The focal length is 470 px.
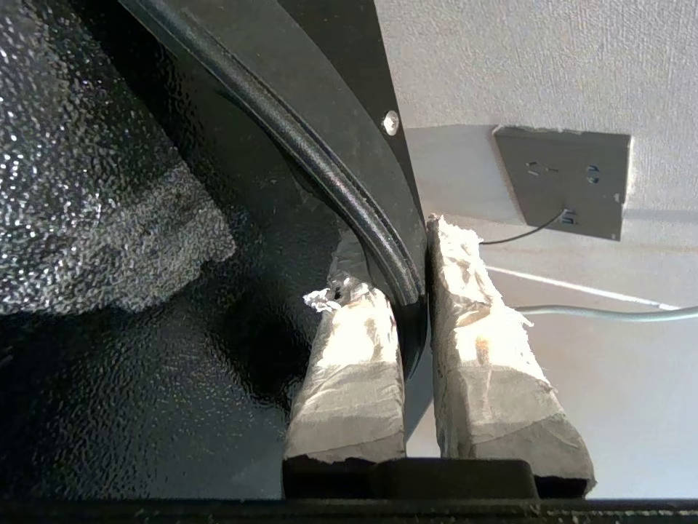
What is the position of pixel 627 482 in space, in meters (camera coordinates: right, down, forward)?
(0.349, 0.275, 0.566)

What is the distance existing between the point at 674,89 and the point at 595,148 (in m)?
0.07

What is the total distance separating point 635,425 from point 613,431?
28mm

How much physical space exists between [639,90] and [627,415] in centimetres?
50.2

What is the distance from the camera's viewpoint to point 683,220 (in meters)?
0.34

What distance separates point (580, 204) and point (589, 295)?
0.849ft

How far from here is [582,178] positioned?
12.77 inches

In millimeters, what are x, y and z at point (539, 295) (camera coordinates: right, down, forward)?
(264, 46, 637)

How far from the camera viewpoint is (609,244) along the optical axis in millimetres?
413

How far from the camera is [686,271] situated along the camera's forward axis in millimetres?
422

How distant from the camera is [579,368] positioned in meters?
0.63

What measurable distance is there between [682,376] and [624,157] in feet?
1.42

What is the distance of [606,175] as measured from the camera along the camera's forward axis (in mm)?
310

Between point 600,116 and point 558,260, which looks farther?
point 558,260

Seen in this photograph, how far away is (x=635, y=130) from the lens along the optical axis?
0.26 m

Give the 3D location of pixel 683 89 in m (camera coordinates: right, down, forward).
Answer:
(0.162, -0.084, 0.219)

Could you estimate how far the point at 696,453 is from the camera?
0.54 m

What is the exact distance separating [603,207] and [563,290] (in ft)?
0.86

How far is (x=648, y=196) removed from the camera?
0.32 m
